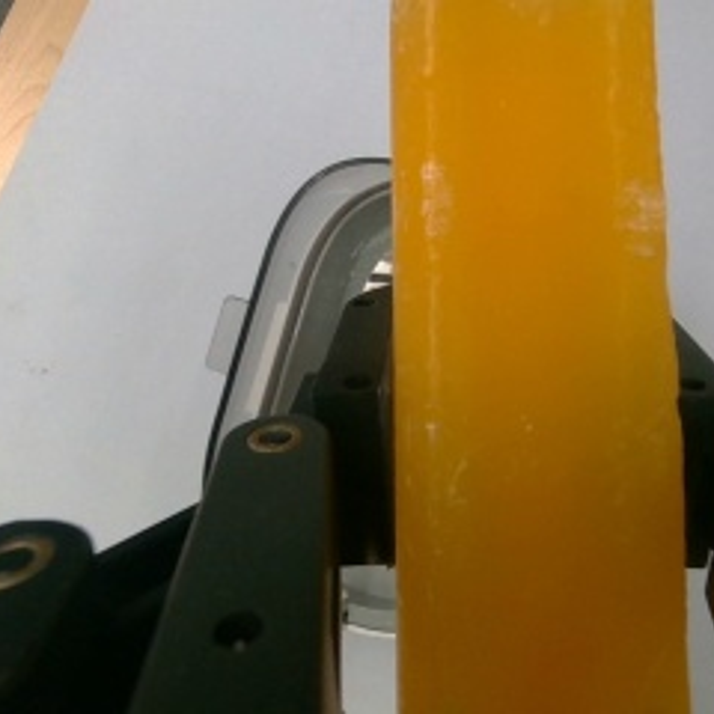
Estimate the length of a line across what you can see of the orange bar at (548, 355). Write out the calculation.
True size ≈ 3.3 cm
Edges: (397, 358), (674, 354)
Size in the image = √((674 - 397)² + (358 - 354)²) = 277 px
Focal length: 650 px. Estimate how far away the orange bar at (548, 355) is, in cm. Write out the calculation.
Distance from the camera = focal length · true size / size in the image = 650 · 3.3 / 277 = 7.7 cm
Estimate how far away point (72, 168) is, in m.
0.265
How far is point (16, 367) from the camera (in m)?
0.248
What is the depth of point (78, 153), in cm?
26.6
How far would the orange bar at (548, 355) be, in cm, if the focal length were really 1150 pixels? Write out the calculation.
Distance from the camera = focal length · true size / size in the image = 1150 · 3.3 / 277 = 13.7 cm
